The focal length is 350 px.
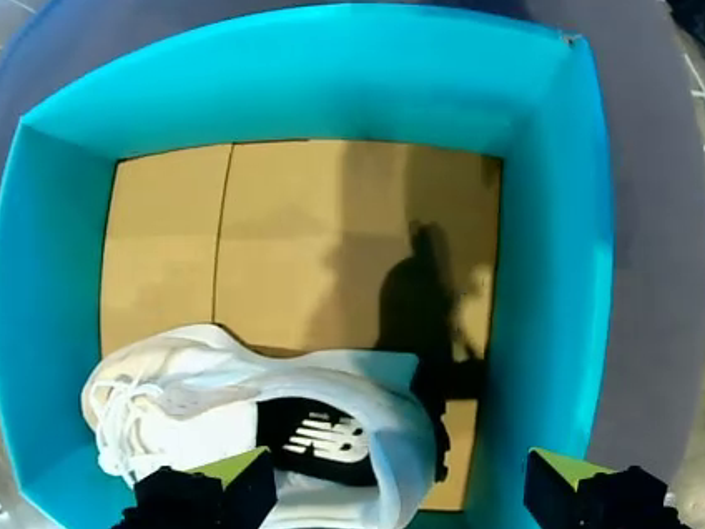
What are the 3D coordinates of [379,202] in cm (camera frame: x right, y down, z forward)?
(1.9, -4.5, 25.2)

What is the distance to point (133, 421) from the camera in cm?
17.2

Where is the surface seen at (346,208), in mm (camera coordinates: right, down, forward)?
(-5, -41, 255)

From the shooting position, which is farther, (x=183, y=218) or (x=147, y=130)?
(x=183, y=218)

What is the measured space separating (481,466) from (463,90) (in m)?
0.24

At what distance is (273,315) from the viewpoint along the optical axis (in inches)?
10.13

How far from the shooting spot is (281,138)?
26.5 centimetres

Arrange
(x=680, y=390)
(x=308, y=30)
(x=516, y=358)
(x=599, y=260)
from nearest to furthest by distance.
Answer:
(x=599, y=260) < (x=308, y=30) < (x=516, y=358) < (x=680, y=390)

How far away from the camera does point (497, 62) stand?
13.7 centimetres

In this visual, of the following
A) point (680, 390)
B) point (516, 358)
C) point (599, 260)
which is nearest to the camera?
point (599, 260)

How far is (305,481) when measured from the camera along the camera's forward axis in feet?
0.60

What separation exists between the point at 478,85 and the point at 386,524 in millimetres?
214

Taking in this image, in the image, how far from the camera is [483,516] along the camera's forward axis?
0.562ft

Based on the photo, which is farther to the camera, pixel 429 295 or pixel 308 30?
pixel 429 295

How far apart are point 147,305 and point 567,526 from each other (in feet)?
1.07

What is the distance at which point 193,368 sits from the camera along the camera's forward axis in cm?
20.1

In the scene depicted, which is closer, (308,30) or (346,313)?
(308,30)

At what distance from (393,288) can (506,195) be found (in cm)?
10.3

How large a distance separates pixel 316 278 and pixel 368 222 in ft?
0.18

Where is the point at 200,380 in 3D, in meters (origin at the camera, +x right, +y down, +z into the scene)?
(-0.086, 0.060, 0.175)

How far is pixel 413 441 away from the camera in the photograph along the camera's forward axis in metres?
0.14

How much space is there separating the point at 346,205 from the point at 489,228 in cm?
10.4

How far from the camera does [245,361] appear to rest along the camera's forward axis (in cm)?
19.9
